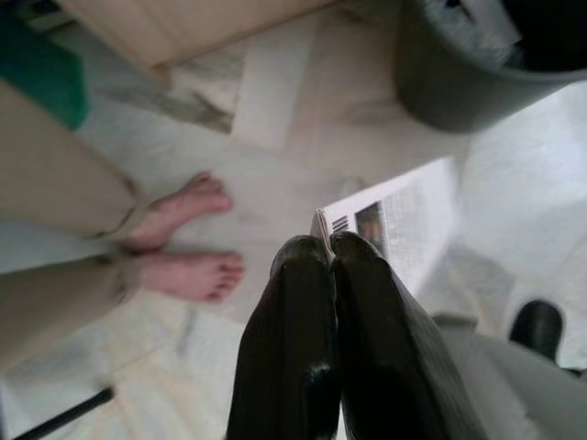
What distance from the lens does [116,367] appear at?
70.6 centimetres

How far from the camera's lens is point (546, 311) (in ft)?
1.778

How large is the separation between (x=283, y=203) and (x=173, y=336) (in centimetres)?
32.3

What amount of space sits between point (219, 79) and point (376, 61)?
1.006 ft

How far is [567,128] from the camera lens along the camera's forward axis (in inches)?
25.44

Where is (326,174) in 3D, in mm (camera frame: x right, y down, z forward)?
(54, -77, 683)

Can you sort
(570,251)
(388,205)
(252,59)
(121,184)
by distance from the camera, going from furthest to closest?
(252,59)
(570,251)
(121,184)
(388,205)

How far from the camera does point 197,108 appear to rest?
2.389ft

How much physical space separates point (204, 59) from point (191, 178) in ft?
0.785

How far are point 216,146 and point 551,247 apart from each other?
617mm

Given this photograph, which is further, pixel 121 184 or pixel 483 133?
pixel 483 133

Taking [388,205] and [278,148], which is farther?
[278,148]

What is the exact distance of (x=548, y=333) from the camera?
1.708ft

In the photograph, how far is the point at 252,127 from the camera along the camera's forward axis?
27.85 inches

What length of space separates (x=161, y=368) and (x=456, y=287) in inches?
21.72

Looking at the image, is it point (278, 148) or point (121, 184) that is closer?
point (121, 184)

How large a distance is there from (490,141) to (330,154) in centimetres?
28.2

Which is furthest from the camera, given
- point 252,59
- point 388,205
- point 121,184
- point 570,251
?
point 252,59

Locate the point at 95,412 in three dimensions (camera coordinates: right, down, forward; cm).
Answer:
(-38.6, 37.8, 70.8)

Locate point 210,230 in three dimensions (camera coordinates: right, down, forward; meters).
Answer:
(-0.161, 0.027, 0.696)

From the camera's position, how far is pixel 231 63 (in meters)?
0.725

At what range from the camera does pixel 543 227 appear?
62.2cm

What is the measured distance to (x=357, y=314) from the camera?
0.064 meters
